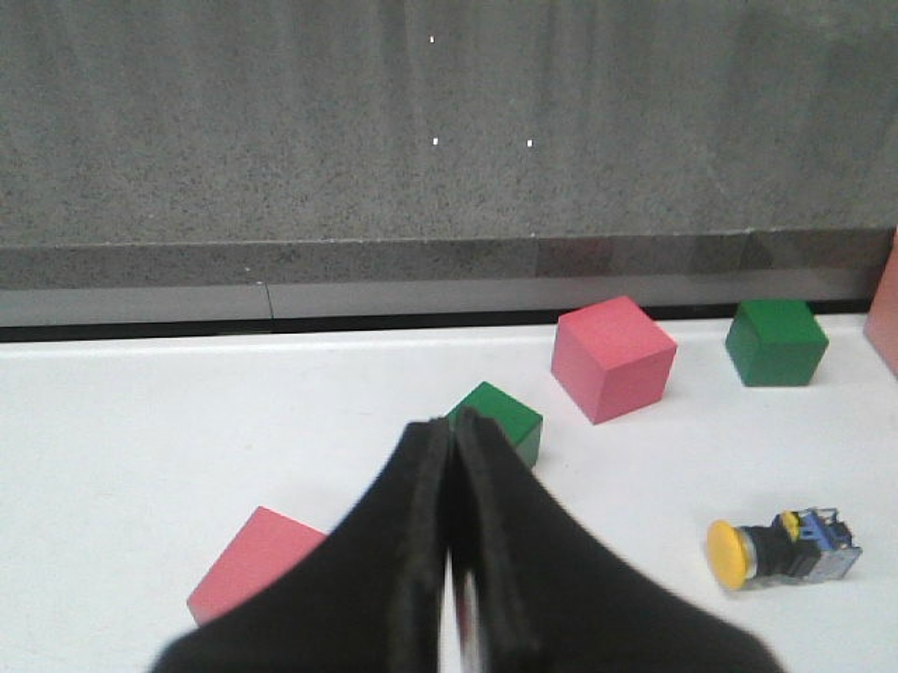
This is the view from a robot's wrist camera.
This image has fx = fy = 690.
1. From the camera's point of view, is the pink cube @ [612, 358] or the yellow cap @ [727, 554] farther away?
The pink cube is further.
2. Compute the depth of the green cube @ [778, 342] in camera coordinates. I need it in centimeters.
Depth: 50.0 cm.
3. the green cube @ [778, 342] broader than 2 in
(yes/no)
Yes
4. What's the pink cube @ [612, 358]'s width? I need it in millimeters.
88 mm
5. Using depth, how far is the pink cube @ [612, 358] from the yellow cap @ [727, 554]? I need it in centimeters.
About 13.8 cm apart.
